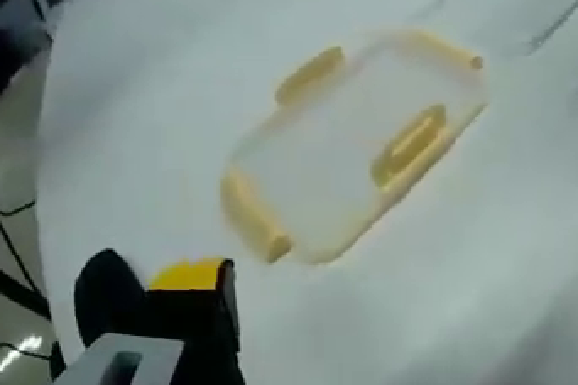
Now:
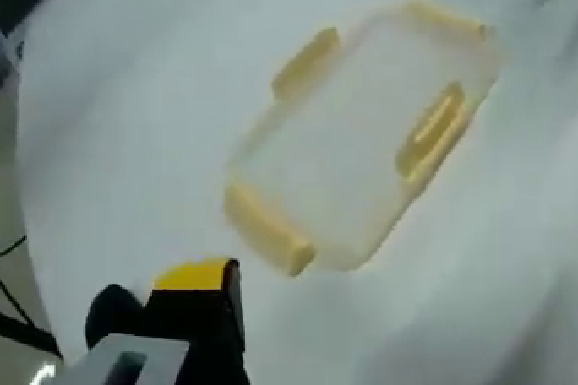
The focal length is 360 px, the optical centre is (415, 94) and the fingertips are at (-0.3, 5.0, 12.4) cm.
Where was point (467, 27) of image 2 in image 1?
[462, 58]
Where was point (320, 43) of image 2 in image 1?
[324, 60]
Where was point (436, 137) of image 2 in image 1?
[414, 154]
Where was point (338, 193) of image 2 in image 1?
[321, 195]
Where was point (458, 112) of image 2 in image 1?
[439, 133]
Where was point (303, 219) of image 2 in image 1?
[283, 214]
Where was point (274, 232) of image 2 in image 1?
[257, 222]
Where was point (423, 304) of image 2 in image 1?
[396, 305]
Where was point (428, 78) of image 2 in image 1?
[419, 101]
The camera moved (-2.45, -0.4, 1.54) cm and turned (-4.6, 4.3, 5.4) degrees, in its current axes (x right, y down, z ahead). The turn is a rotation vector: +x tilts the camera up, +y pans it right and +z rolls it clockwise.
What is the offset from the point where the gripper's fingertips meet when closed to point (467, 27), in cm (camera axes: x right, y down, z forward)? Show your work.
Match in image 1: (462, 58)
Lens distortion: small
Without the rotation = (462, 58) rotated by (4.6, -4.3, -5.4) degrees = (430, 26)
Shift in x = 430 - 467 = -37 px
Pixels from centre = 430 - 415 = 15 px
Depth = (focal length * move right - pixels from centre * move ahead) / shift = (360 * (-2.45) - 15 * 1.54) / (-37) = (-882 - 23.1) / (-37) = -905.1 / (-37) = 24.5 cm
Right of the camera = (x - centre x) * depth / focal length = (467 - 415) * 24.5 / 360 = 3.5 cm
Down from the camera = (y - centre y) * depth / focal length = (27 - 94) * 24.5 / 360 = -4.6 cm
From the fingertips = (right, down, depth) - fingertips = (3.5, -4.6, 24.5) - (-0.3, 5.0, 12.4) = (3.8, -9.6, 12.1) cm
Between the fingers? no
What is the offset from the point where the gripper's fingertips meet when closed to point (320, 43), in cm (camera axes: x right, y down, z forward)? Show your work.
Match in image 1: (324, 60)
Lens distortion: small
Without the rotation = (324, 60) rotated by (4.6, -4.3, -5.4) degrees = (289, 40)
Shift in x = 289 - 320 = -31 px
Pixels from centre = 289 - 415 = -126 px
Depth = (focal length * move right - pixels from centre * move ahead) / shift = (360 * (-2.45) - (-126) * 1.54) / (-31) = (-882 - (-194.04)) / (-31) = -687.96 / (-31) = 22.2 cm
Right of the camera: about -6.0 cm
Down from the camera: about -3.3 cm
From the fingertips = (right, down, depth) - fingertips = (-6.0, -3.3, 22.2) - (-0.3, 5.0, 12.4) = (-5.7, -8.3, 9.8) cm
Between the fingers? no
